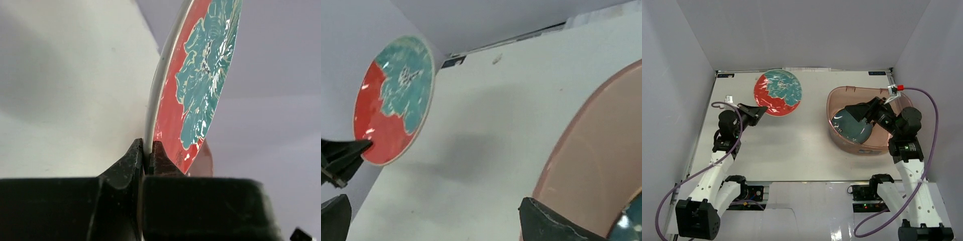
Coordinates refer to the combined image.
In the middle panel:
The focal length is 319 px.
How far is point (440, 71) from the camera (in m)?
1.024
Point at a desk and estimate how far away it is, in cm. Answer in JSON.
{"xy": [465, 235], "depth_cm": 58.2}
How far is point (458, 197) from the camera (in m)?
0.648
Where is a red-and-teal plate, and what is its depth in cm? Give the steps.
Pixel: (392, 101)
Endpoints: (372, 163), (415, 36)
Apparent size = sqrt((415 - 372)^2 + (163 - 36)^2) = 134 px
Physical size ≈ 20.8 cm
Distance from the camera = focal length * physical size / apparent size = 319 * 20.8 / 134 = 49.5 cm
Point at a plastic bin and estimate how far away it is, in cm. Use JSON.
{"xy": [578, 170], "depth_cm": 33.9}
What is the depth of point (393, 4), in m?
0.953
